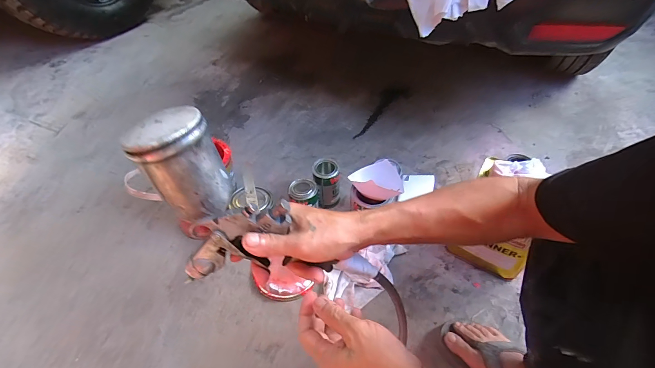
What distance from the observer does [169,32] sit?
5.328 ft

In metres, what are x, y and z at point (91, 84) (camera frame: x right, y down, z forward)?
(-0.955, -0.403, 1.275)

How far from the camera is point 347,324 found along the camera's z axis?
306 millimetres

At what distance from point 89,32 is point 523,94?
192.0 cm

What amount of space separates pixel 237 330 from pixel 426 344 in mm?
393

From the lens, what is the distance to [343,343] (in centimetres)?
30.6

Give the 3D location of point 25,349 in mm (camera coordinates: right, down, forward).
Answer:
(-632, 348, 659)

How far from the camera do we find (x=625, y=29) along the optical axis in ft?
2.27

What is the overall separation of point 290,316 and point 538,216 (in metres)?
0.51

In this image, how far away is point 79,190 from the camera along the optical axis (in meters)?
0.89

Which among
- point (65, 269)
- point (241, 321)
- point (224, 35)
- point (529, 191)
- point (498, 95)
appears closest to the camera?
point (529, 191)

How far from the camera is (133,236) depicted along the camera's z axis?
0.80 metres

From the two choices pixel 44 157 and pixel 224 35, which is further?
pixel 224 35

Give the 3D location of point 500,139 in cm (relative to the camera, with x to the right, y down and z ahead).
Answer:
(58.8, -15.1, 107.1)

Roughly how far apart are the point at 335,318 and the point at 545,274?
279 mm

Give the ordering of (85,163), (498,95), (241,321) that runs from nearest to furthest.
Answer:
(241,321) < (85,163) < (498,95)

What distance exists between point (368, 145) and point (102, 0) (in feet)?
4.54

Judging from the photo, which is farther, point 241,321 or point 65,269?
point 65,269

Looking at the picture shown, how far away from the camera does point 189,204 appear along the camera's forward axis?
33.1cm

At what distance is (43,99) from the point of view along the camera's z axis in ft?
3.96

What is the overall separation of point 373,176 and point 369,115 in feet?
1.60

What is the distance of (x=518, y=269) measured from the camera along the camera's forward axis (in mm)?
708

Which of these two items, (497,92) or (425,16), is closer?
(425,16)
